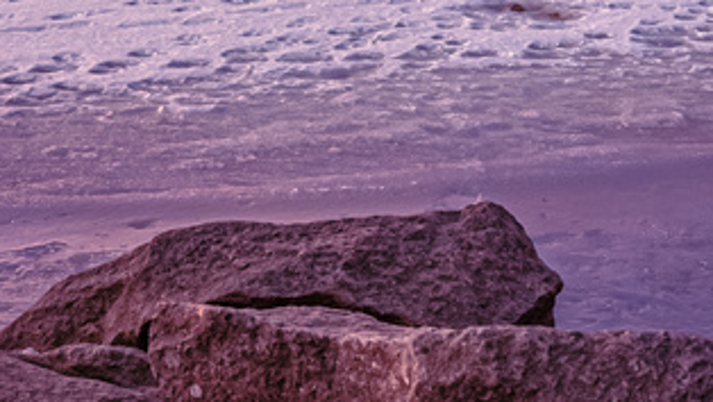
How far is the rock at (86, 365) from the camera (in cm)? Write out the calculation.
Opposite edges: (18, 354), (155, 381)
True span ~ 35.5 cm
Apparent span = sqrt((155 - 18)**2 + (381 - 354)**2) = 140 px
Focal length ~ 1210 px
Distance from the camera = focal length * true span / apparent span = 1210 * 35.5 / 140 = 306.8 cm
